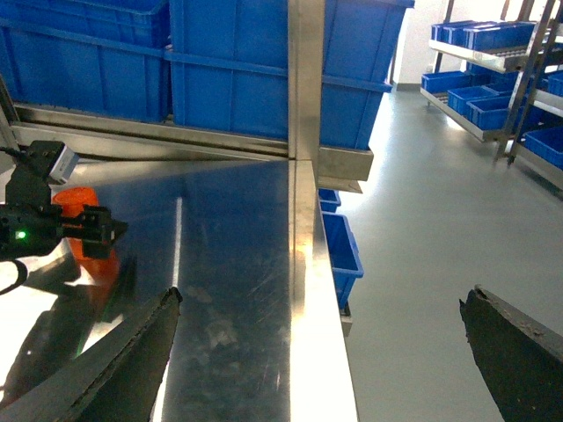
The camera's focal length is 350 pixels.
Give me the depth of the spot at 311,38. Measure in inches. Approximately 24.8 in
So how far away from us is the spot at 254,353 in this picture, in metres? Approximately 0.333 m
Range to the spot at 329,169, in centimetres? Approximately 82.0 cm
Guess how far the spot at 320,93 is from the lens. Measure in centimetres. Approximately 67.7 cm
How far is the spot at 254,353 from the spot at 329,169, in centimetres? Approximately 55.9 cm
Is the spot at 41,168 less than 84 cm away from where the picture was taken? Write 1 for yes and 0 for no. 1
